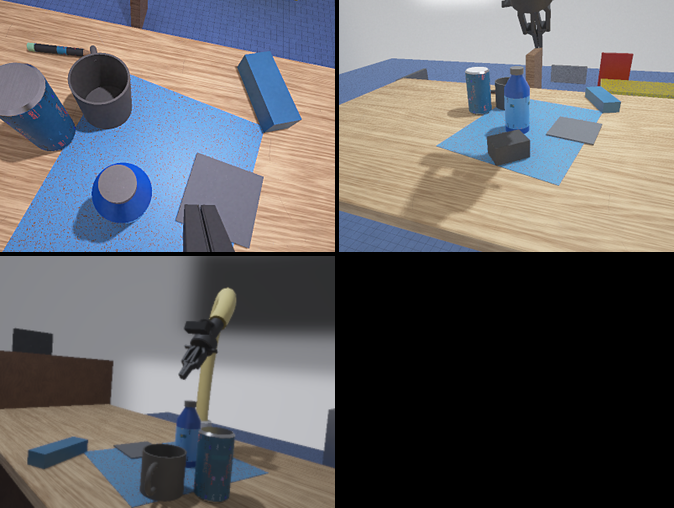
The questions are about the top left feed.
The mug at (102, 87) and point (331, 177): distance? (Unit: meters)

0.406 meters

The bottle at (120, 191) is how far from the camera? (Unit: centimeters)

15.9 centimeters

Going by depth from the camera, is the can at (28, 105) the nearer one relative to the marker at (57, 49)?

yes

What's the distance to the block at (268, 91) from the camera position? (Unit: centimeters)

37.5 centimeters

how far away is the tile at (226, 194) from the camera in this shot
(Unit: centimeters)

31.9 centimeters

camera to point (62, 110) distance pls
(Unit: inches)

11.0 inches

